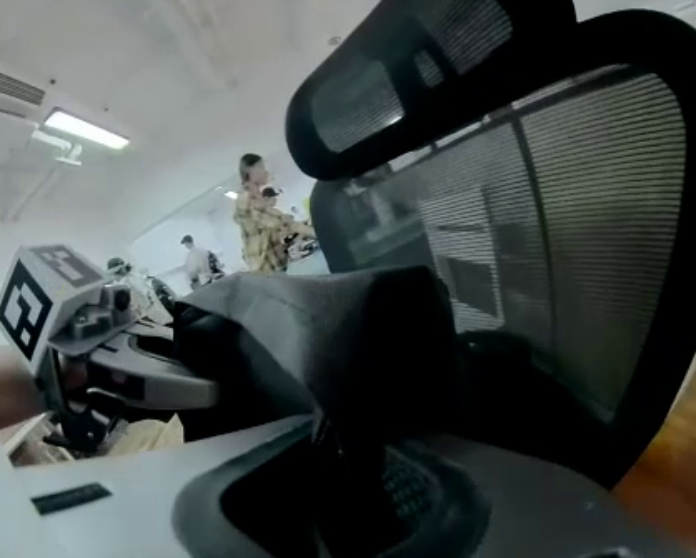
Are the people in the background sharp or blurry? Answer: The people in the background look blurry.
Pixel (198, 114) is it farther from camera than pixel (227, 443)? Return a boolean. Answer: true
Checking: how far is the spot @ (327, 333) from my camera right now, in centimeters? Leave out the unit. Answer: 9.7
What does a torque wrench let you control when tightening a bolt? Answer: It lets you control how much turning force is applied to the bolt.
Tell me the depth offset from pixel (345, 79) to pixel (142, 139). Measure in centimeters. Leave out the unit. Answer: 250.2
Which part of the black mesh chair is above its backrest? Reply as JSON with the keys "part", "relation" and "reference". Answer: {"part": "headrest", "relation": "above", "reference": "backrest"}
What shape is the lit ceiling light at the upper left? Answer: The ceiling light is a long rectangle.
